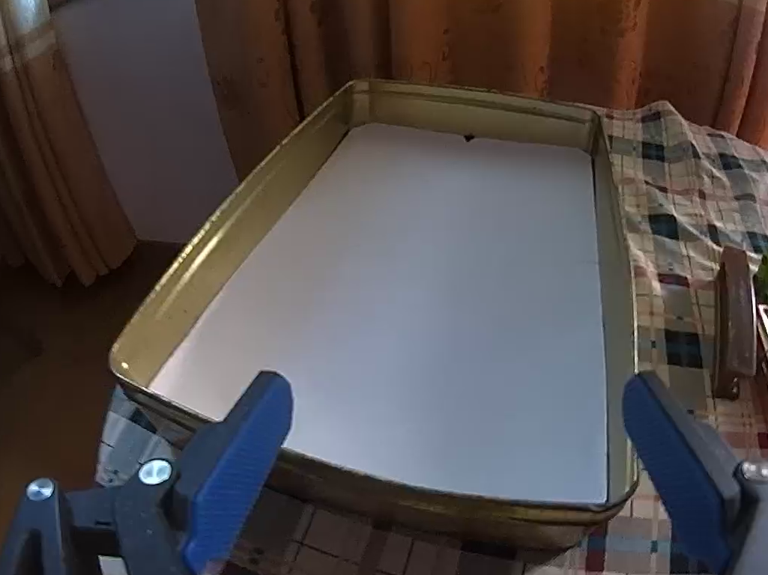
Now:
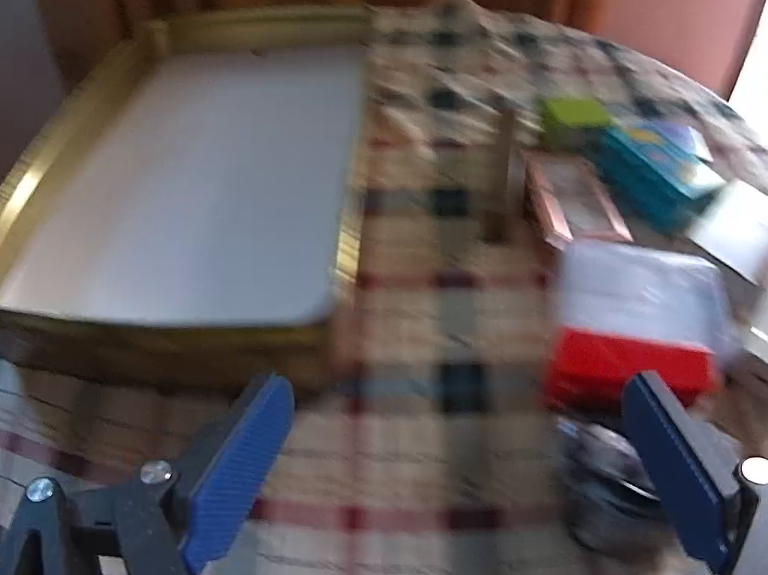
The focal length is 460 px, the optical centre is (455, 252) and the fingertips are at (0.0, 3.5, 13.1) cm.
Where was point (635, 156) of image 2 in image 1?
out of view
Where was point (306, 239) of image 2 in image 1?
[575, 383]
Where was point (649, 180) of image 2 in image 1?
out of view
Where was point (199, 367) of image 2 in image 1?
[454, 523]
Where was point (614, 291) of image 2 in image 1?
out of view
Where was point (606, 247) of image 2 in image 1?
out of view
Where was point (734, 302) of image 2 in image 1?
out of view
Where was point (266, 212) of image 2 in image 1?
[504, 337]
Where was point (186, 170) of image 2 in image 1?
[401, 265]
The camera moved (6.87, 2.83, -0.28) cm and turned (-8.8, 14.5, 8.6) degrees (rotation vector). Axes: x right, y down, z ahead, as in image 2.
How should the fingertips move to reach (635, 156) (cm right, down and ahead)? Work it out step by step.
Same point in image 1: out of view, so can't triangulate
Depth by eye: about 24.2 cm
Right of the camera: about 10.2 cm
Down from the camera: about -5.5 cm
From the fingertips = (right, down, depth) - fingertips = (10.2, -5.5, 24.2) - (0.0, 3.5, 13.1) = (10.2, -9.0, 11.1) cm
Between the fingers? no
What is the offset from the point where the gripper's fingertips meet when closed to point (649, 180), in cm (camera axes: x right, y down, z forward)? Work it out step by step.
Same point in image 1: out of view, so can't triangulate
Depth by eye: about 23.8 cm
Right of the camera: about 10.8 cm
Down from the camera: about -4.0 cm
From the fingertips = (right, down, depth) - fingertips = (10.8, -4.0, 23.8) - (0.0, 3.5, 13.1) = (10.8, -7.5, 10.7) cm
Between the fingers? no
